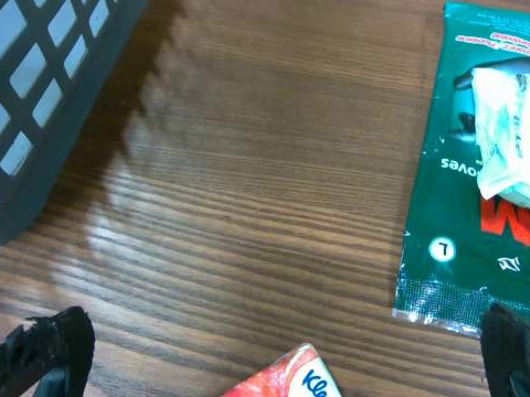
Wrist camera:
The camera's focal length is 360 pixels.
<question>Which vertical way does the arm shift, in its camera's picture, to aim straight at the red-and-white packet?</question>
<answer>down</answer>
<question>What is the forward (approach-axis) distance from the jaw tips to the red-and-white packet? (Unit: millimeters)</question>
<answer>48 mm</answer>
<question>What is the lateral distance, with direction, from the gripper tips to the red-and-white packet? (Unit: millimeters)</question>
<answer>right by 2 mm</answer>
